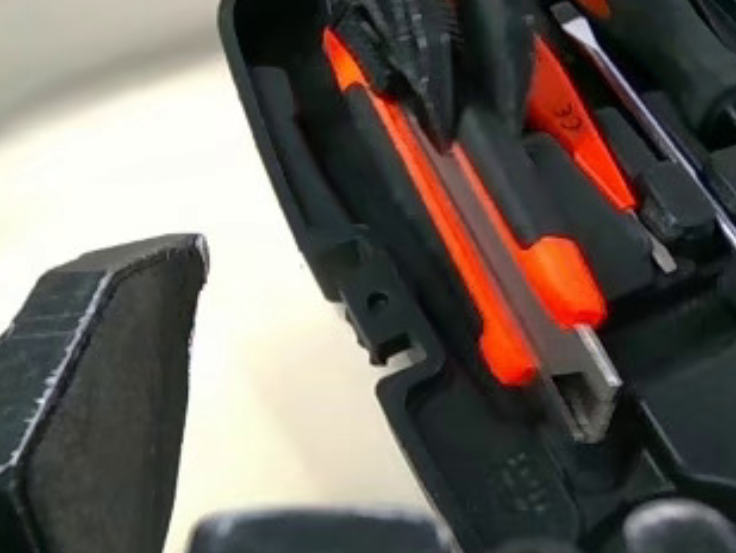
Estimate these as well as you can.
1. What's the camera depth reading for the spot at pixel (582, 170) (mm)? Roughly is fine.
218 millimeters
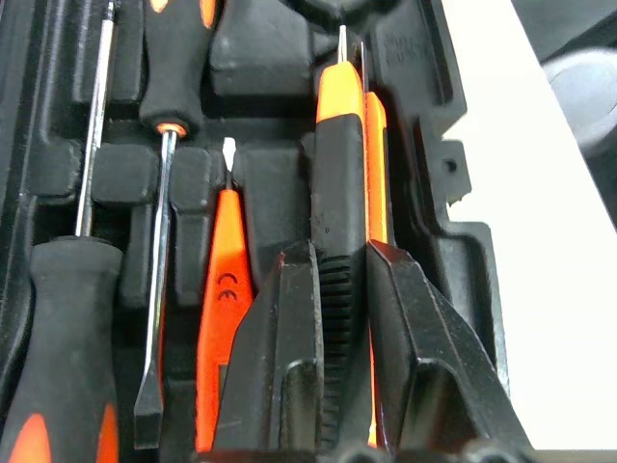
2. What's the camera depth reading for the orange-black utility knife located at (339, 174) (mm)? Roughly is fine.
101 millimeters
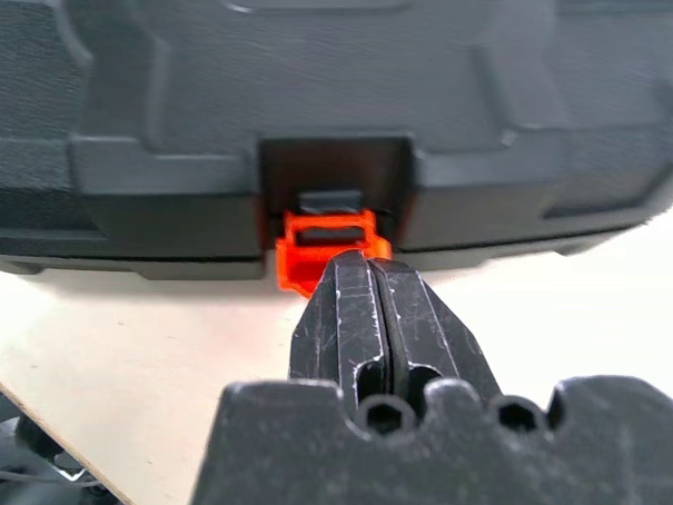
3. What's the camera depth reading for the orange latch located at (324, 244) (mm)? Roughly is fine.
100 millimeters
